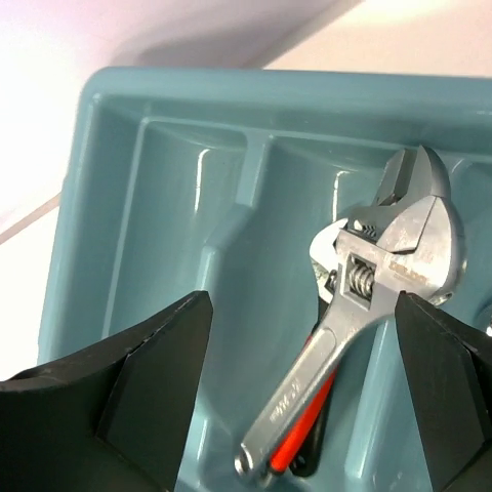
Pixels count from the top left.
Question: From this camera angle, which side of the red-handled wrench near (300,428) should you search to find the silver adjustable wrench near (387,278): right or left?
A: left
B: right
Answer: B

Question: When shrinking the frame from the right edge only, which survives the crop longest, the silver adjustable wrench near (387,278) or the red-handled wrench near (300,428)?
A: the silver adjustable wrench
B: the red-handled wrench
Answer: B

